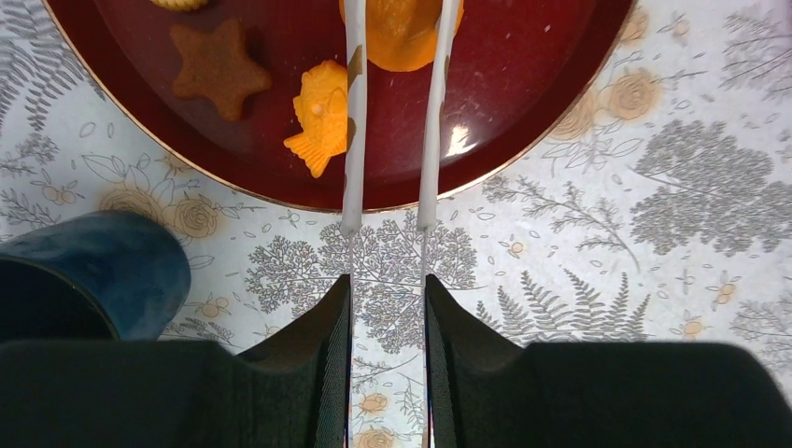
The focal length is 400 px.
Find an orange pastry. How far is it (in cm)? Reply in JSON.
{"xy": [318, 144], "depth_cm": 22.6}
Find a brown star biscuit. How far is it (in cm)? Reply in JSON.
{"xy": [221, 77], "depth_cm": 20.8}
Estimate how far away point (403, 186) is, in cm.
24.1
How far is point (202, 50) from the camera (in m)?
0.20
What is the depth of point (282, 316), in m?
0.28
